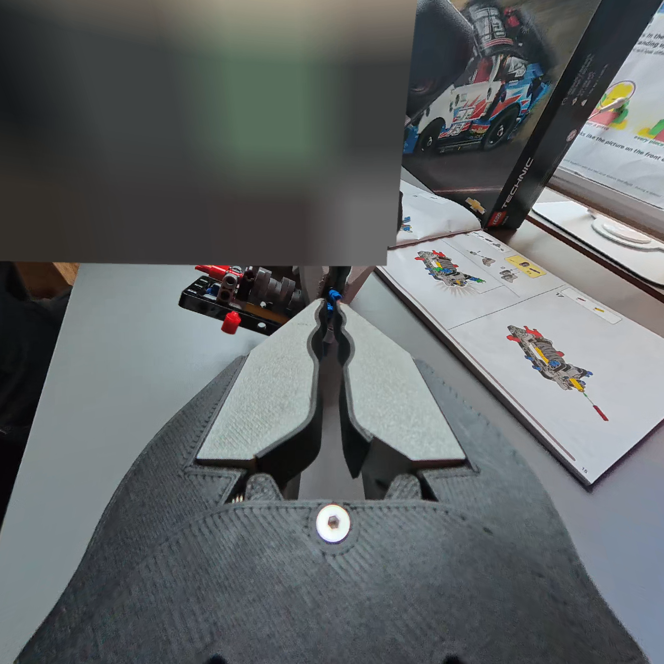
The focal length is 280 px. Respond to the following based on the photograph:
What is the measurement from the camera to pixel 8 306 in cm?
25.5

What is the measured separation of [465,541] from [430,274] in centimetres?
28.4

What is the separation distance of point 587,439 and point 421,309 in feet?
0.486

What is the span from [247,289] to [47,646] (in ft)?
0.475

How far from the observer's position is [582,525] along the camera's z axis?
158 millimetres

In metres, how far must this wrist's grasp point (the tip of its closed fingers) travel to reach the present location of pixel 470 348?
0.148

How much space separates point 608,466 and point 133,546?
25.2 centimetres

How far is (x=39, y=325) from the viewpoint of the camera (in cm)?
27.6

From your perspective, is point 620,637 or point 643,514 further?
point 643,514

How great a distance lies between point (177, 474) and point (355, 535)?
4.0cm

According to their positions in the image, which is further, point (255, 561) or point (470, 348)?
point (470, 348)

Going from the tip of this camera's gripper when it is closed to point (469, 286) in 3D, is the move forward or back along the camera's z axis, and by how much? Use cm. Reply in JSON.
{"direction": "forward", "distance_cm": 14.1}

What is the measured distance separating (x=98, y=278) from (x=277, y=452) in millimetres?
288

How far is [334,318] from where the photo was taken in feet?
0.416

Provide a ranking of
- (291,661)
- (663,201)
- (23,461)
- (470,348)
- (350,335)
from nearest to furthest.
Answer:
(291,661) < (350,335) < (23,461) < (470,348) < (663,201)

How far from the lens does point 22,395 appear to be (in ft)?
0.709

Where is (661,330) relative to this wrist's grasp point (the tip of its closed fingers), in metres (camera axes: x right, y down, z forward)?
(0.334, 0.012, 0.129)

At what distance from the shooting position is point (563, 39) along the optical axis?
268mm

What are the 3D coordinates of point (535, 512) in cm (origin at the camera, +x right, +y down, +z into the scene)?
(4.0, 3.6, 5.5)

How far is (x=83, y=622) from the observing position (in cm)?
4.2

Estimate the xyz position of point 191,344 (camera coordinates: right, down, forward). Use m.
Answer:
(-0.109, 0.010, 0.218)

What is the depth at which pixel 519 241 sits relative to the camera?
0.383 meters

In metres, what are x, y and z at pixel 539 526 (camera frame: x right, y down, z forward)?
(0.040, 0.037, 0.053)

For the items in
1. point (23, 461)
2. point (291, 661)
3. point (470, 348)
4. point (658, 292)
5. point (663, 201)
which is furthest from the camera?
point (658, 292)

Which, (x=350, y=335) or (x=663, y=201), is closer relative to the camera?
(x=350, y=335)

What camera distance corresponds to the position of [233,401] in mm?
79

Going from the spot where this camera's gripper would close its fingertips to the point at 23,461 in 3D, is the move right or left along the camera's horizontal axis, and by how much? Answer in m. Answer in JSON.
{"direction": "left", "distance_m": 0.171}
